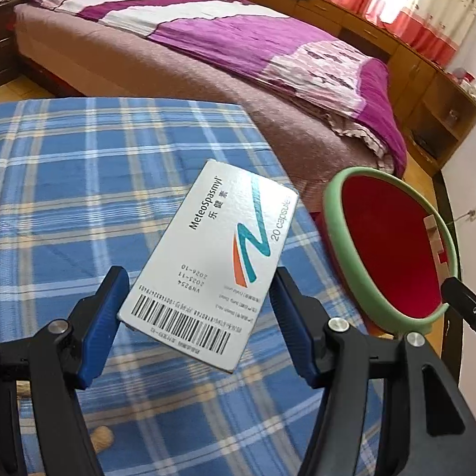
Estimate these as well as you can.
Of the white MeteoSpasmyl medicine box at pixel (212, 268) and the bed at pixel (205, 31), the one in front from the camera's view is the white MeteoSpasmyl medicine box.
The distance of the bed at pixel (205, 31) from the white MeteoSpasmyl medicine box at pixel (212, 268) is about 93 centimeters.
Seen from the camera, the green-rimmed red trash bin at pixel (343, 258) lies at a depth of 25 centimeters.
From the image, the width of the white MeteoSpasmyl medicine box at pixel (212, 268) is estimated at 5 centimeters.
